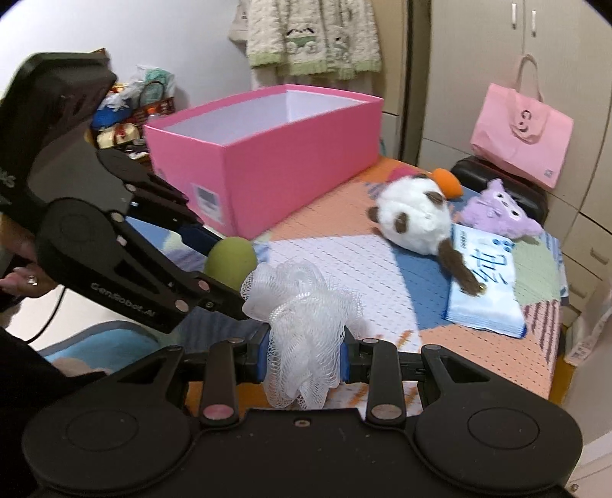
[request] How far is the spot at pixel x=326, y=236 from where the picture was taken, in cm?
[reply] 29.7
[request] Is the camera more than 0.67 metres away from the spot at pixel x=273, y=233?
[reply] No.
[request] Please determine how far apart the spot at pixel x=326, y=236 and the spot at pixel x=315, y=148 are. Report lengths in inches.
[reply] 3.9
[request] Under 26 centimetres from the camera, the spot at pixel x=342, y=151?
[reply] No.
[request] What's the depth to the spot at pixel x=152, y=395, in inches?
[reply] 2.3
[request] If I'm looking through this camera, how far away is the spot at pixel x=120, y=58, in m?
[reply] 0.872
